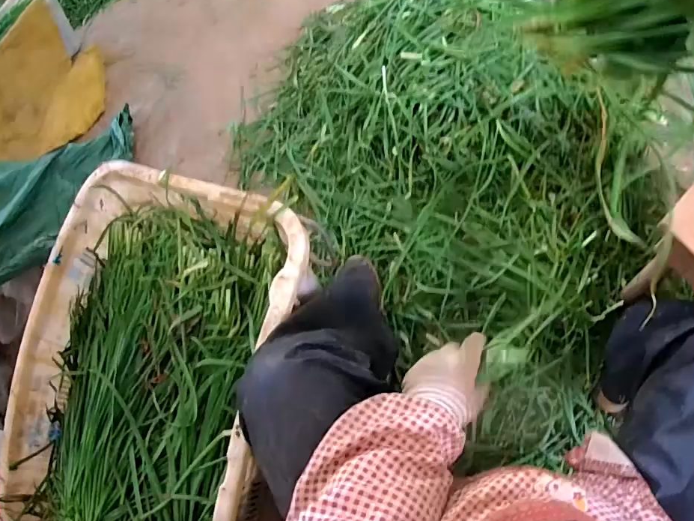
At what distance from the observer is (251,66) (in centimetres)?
122.3

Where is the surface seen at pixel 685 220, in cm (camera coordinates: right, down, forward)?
(40.3, -5.3, 44.4)

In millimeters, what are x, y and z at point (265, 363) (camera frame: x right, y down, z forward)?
(-84, 99, 446)

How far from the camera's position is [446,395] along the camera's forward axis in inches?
17.60

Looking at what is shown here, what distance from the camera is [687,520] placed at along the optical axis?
11.88 inches

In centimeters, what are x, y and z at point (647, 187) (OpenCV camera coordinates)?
(64.4, -16.9, 83.8)

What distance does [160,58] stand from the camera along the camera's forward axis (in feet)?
4.50

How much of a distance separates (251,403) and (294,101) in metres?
0.86

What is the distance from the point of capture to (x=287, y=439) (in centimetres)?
40.4

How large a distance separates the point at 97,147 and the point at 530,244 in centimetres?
117.8

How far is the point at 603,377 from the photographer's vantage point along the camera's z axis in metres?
0.70

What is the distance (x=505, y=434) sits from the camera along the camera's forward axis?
0.69 m

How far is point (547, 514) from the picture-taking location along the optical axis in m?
0.31

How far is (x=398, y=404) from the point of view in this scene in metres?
0.43
